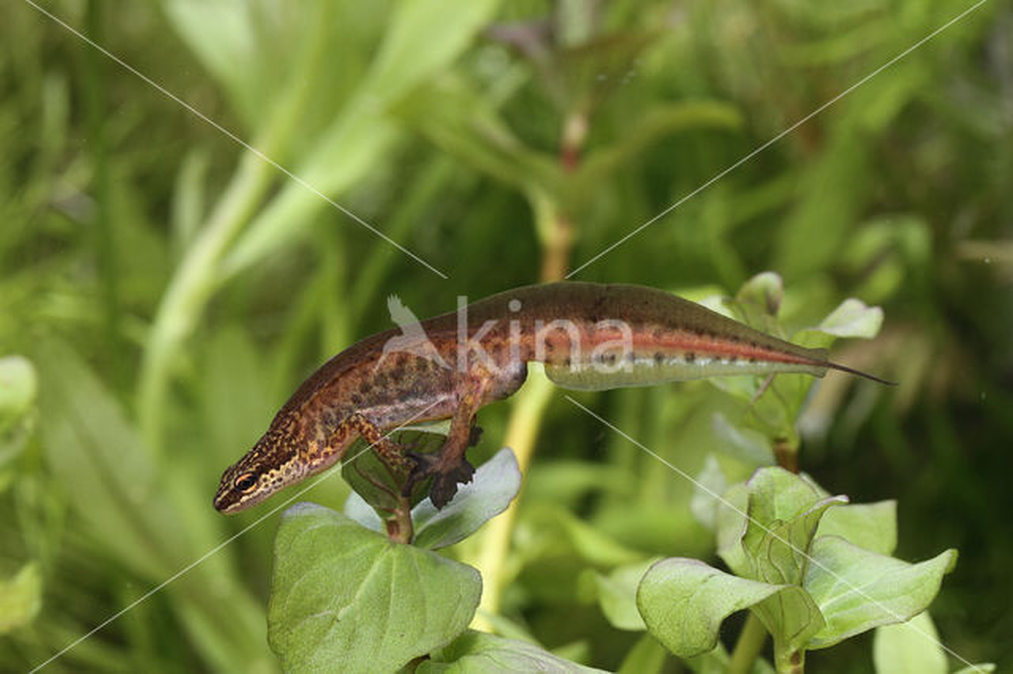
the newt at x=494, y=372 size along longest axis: 0.077 metres.
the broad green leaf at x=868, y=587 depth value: 0.156 metres.
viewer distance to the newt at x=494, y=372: 0.159 metres.
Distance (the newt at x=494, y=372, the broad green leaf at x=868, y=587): 0.049 metres.
